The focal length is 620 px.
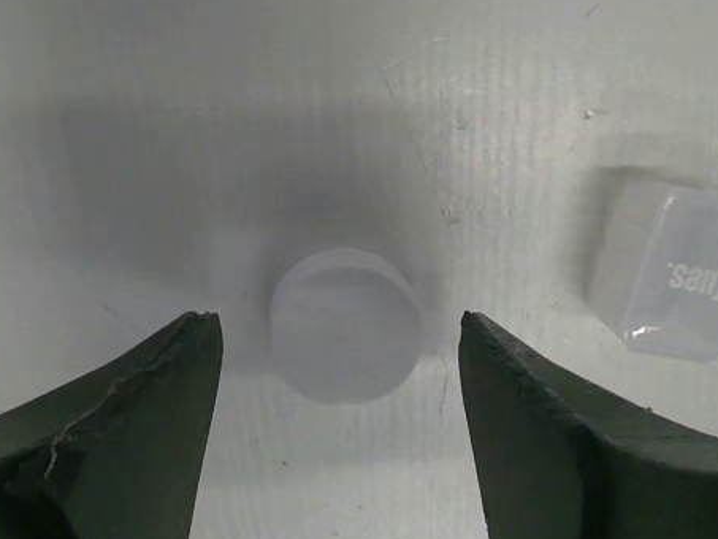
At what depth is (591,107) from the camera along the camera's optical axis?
0.15 metres

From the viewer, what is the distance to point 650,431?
0.08m

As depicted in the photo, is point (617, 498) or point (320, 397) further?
point (320, 397)

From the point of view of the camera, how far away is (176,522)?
0.375ft

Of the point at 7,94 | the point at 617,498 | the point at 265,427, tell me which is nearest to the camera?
the point at 617,498

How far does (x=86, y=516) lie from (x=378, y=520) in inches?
4.93

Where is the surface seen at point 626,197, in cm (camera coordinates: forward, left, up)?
(15.7, -6.7, 1.8)

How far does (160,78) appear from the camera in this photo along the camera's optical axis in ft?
0.47

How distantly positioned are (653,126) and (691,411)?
0.08 m

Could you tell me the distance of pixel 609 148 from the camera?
0.512 ft

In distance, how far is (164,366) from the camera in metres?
0.10

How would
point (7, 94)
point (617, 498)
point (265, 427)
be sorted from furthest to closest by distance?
point (265, 427) → point (7, 94) → point (617, 498)

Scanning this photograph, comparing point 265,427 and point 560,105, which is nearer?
point 560,105

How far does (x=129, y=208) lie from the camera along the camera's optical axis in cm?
15.2

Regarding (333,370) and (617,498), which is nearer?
(617,498)

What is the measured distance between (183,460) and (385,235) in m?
0.07

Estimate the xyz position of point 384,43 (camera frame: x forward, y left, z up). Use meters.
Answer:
(0.145, -0.006, 0.053)

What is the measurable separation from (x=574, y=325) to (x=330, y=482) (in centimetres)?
8.1

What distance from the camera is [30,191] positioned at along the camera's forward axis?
0.490 ft

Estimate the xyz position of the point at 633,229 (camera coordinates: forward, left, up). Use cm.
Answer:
(14.9, -6.5, 1.0)

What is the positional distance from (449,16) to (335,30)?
0.088ft

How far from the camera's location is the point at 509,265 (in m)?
0.16

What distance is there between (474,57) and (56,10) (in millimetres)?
98
